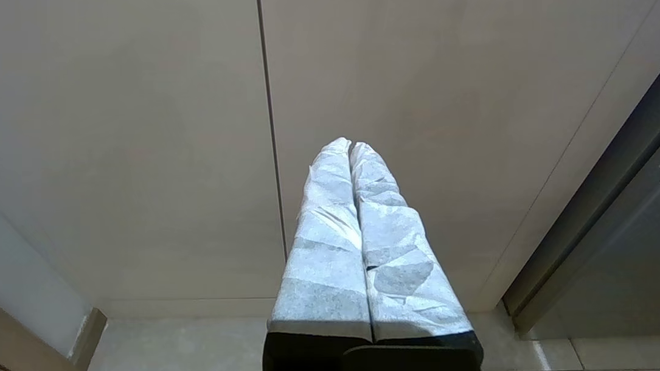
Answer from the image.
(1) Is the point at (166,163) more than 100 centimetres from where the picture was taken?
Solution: No.
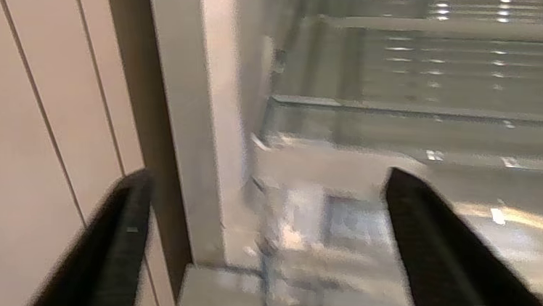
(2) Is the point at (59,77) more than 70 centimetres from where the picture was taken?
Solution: No.
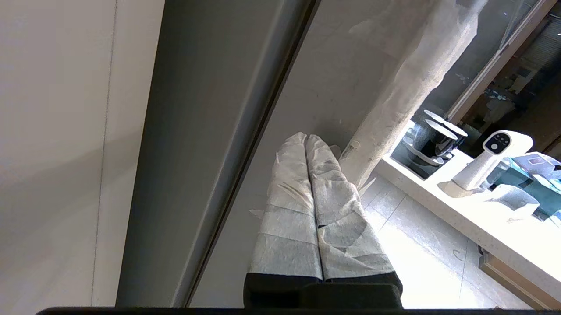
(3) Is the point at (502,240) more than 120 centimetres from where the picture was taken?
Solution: No.
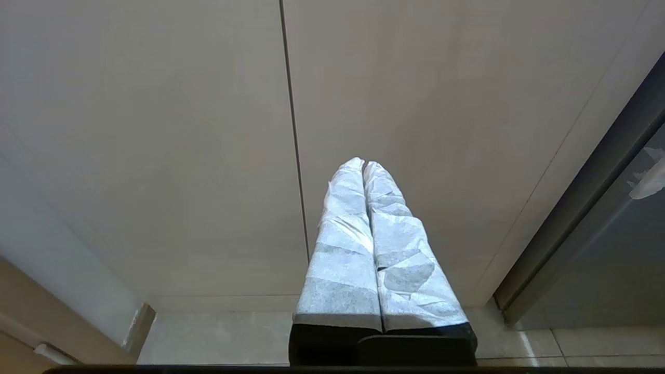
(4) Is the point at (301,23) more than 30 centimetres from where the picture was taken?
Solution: Yes.
